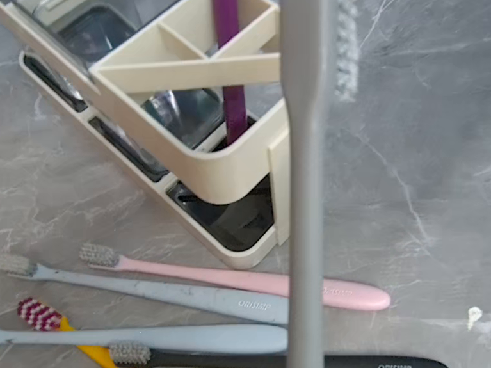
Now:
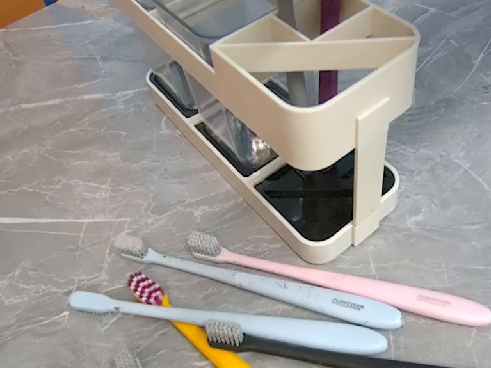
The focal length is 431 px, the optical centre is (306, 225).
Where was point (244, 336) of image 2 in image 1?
[152, 352]
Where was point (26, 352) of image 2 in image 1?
out of view
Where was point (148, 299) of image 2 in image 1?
[43, 326]
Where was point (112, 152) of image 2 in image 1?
out of view
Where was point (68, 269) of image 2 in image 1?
out of view
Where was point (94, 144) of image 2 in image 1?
out of view
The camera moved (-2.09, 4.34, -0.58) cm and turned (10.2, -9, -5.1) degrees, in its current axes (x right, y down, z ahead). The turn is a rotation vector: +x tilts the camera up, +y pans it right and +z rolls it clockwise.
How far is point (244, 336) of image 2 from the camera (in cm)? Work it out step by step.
Same point in image 1: (152, 352)
Lens distortion: small, but non-square pixels can throw off triangulation
Depth by eye ≈ 23.8 cm
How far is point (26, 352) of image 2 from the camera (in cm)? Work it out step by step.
Same point in image 1: out of view, so can't triangulate
Depth by eye ≈ 25.4 cm
